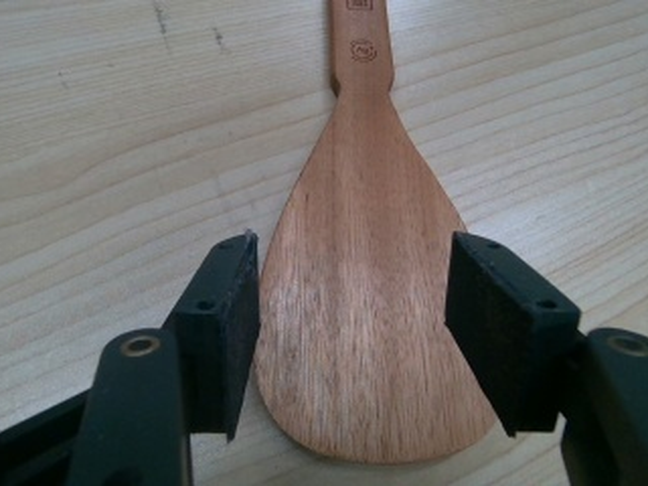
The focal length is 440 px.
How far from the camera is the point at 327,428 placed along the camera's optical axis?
11.9 cm

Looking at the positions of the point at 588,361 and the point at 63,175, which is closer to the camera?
the point at 588,361

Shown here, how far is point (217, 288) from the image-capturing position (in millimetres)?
78

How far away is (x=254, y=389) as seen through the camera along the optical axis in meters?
0.128

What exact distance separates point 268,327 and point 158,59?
0.396 ft

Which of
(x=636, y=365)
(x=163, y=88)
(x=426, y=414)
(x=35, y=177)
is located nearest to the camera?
(x=636, y=365)

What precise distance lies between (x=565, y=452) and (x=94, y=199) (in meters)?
0.149

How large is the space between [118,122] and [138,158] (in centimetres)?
1.9

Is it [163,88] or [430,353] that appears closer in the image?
[430,353]

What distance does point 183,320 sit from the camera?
7.1 centimetres

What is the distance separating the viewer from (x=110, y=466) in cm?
4.6

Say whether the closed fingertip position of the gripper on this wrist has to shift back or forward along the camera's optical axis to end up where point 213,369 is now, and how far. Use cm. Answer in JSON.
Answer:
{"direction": "back", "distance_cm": 4.1}

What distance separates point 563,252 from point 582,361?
0.102 meters

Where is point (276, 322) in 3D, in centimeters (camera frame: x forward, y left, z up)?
(12.8, 1.4, -2.3)

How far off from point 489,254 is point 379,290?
2.02 inches

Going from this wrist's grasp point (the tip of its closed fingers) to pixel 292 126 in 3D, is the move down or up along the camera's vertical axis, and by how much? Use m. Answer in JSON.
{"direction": "up", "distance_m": 0.052}

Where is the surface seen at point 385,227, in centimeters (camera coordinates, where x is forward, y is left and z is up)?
(14.5, -2.0, 0.5)

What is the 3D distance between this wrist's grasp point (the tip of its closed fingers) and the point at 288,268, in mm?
27

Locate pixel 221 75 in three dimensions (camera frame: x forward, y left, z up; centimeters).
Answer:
(17.5, 4.1, 6.7)

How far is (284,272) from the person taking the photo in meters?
0.135

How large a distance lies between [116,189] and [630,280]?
18.2 cm

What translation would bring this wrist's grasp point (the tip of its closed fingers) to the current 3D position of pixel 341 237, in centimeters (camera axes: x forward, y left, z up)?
(2.8, 0.0, 0.9)

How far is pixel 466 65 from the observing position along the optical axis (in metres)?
0.191

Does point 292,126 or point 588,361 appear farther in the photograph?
point 292,126

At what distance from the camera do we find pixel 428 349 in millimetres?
130

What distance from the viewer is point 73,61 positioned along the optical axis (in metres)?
0.171

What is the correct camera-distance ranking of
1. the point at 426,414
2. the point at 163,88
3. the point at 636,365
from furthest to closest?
the point at 163,88 > the point at 426,414 > the point at 636,365
